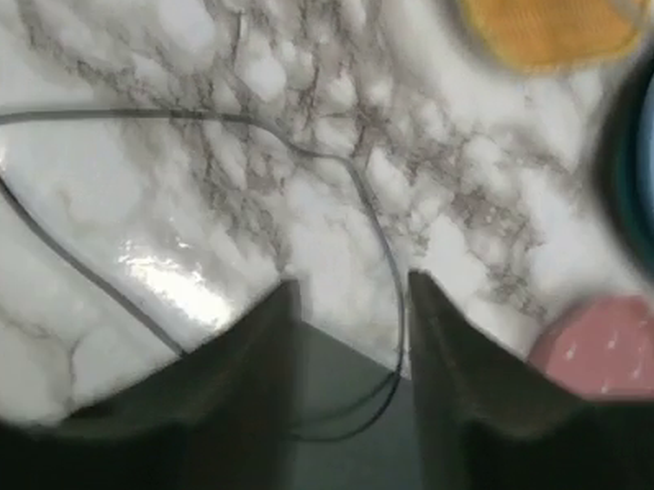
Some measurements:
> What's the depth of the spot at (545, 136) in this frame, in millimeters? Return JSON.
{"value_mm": 418}
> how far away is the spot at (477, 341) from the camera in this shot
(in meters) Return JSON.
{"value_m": 0.101}
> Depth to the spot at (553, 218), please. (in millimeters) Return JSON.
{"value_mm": 428}
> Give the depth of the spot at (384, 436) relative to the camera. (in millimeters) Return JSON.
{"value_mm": 328}
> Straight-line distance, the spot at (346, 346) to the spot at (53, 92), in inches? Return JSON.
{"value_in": 6.7}
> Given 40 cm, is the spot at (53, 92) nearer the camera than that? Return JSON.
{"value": true}
